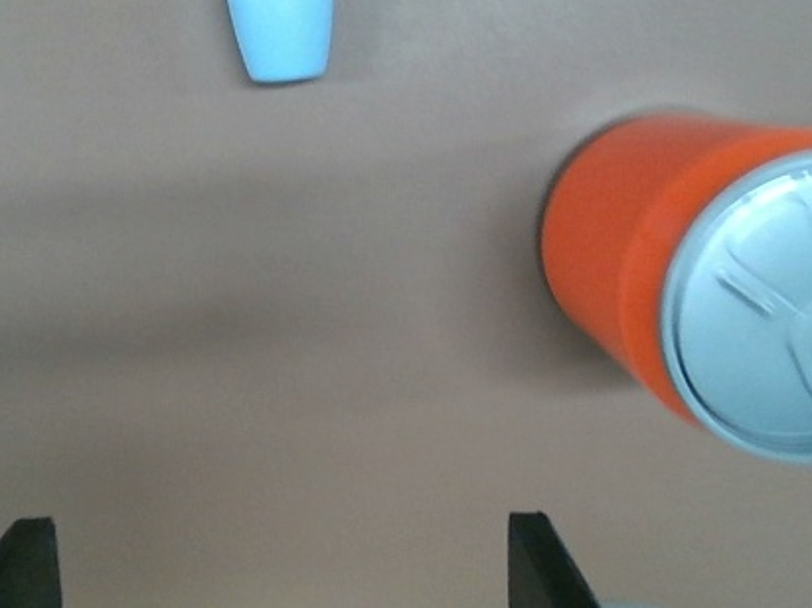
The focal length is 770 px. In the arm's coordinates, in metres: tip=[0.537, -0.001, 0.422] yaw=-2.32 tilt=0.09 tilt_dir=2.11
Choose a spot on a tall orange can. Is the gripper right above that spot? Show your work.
Tall orange can: pixel (743, 295)
Where the gripper would land: (329, 212)
Gap right in the image ≈ 0.212 m
Gap up in the image ≈ -0.011 m
Image right, in the arm's axes = (cos(yaw), sin(yaw)) = (cos(-2.32), sin(-2.32)) = (-0.681, -0.732)
Image up, in the arm's axes = (-sin(yaw), cos(yaw)) = (0.732, -0.681)
Move = gap right × image right + gap up × image up = 0.212 × (-0.681, -0.732) + (-0.011) × (0.732, -0.681) = (-0.152, -0.148) m
Target = tip + move = (0.537, -0.001) + (-0.152, -0.148) = (0.385, -0.149) m
Distance to move = √((-0.152)² + (-0.148)²) = 0.212 m
Lined up (within 0.02 m)? 0.212 ≥ 0.02, so no
